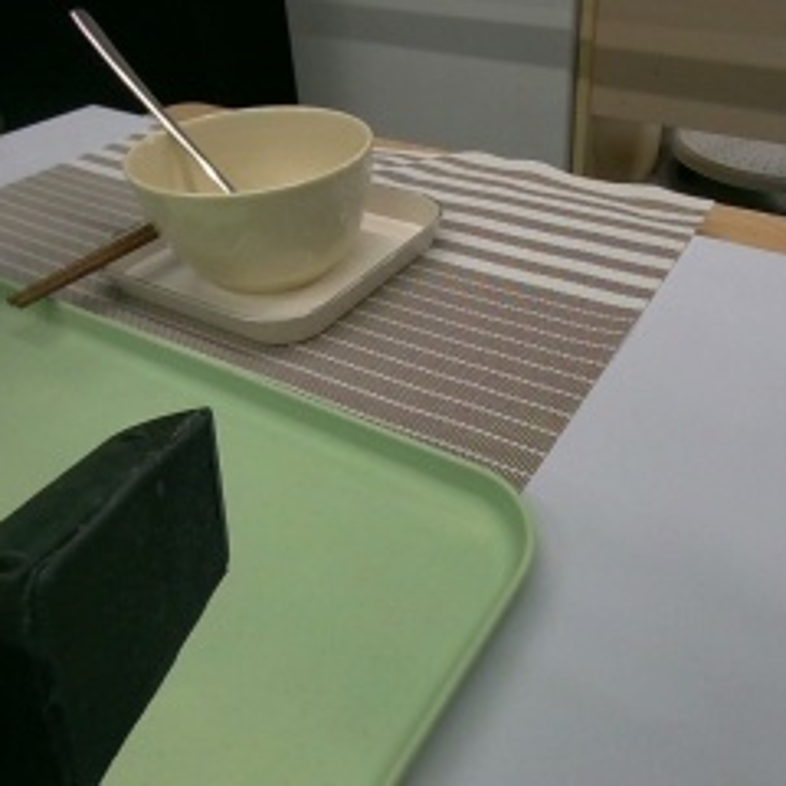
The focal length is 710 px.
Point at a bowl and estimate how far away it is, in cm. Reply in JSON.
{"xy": [266, 237], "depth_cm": 32.3}
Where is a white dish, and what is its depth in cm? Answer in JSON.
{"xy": [280, 319], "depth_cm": 32.2}
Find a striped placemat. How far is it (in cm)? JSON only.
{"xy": [463, 358], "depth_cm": 32.4}
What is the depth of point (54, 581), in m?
0.06
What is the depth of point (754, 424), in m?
0.29
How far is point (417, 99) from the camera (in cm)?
158.0
